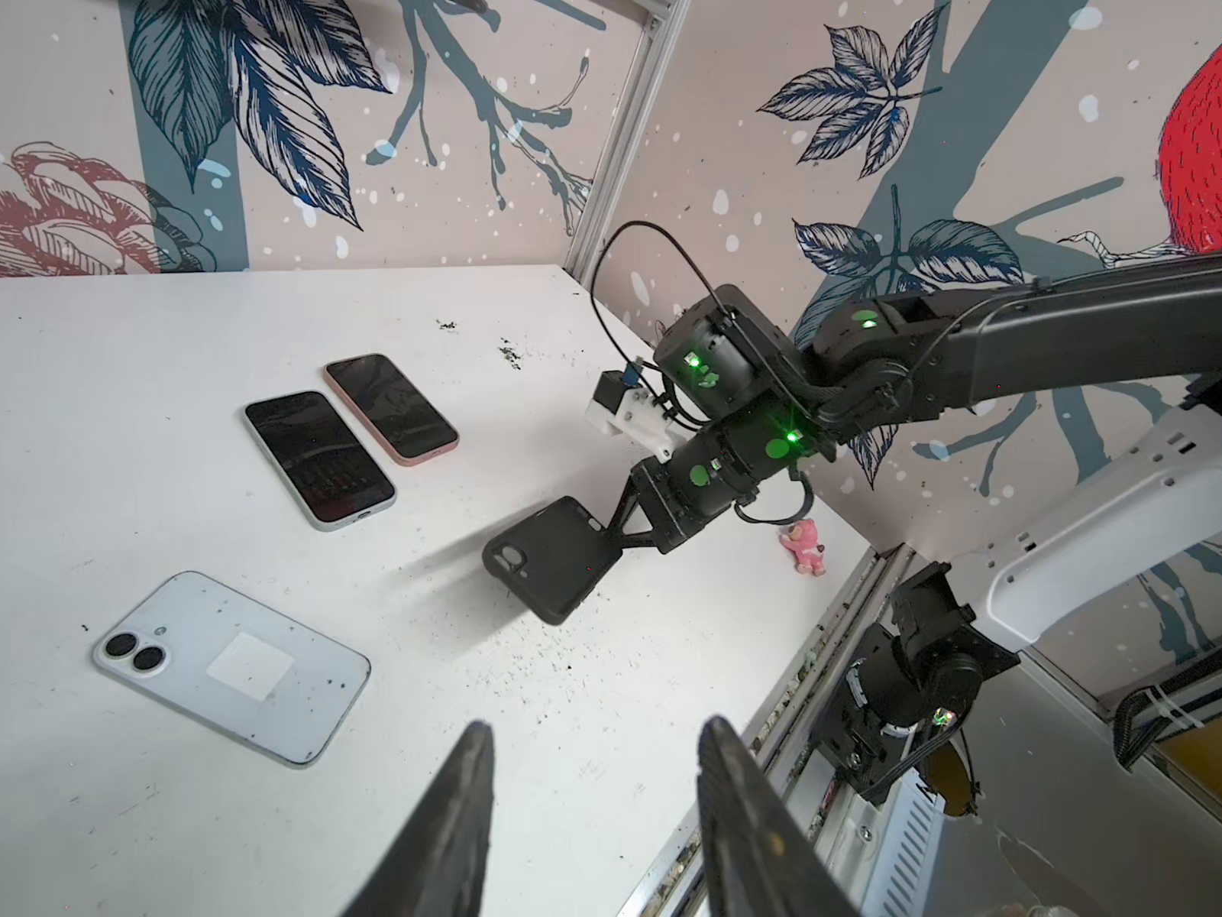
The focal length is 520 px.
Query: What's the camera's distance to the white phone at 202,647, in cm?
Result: 32.8 centimetres
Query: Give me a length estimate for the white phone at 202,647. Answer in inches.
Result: 5.8 inches
